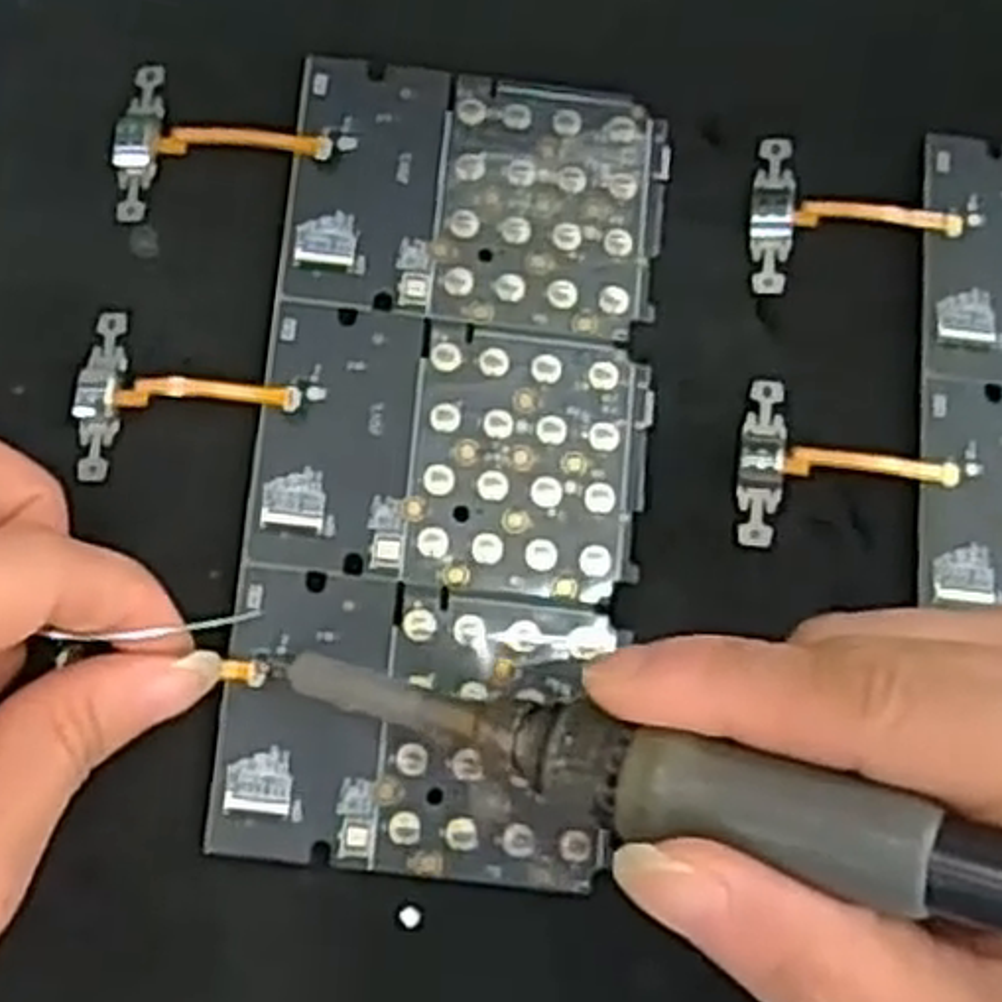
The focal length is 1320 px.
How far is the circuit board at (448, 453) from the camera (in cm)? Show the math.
Edges: (256, 430), (644, 483)
Real size: about 8.1 cm
Apparent size = sqrt((644 - 256)^2 + (483 - 430)^2) = 392 px
Depth = focal length * real size / apparent size = 1320 * 8.1 / 392 = 27.3 cm
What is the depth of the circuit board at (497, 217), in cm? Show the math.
Edges: (292, 175), (660, 227)
Real size: about 8.0 cm
Apparent size = sqrt((660 - 292)^2 + (227 - 175)^2) = 372 px
Depth = focal length * real size / apparent size = 1320 * 8.0 / 372 = 28.4 cm
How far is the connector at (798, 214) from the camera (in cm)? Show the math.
Edges: (746, 221), (967, 219)
Real size: about 4.8 cm
Apparent size = sqrt((967 - 746)^2 + (221 - 219)^2) = 221 px
Depth = focal length * real size / apparent size = 1320 * 4.8 / 221 = 28.7 cm
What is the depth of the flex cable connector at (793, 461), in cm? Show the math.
Edges: (735, 471), (964, 471)
Real size: about 4.8 cm
Apparent size = 964 - 735 = 229 px
Depth = focal length * real size / apparent size = 1320 * 4.8 / 229 = 27.7 cm
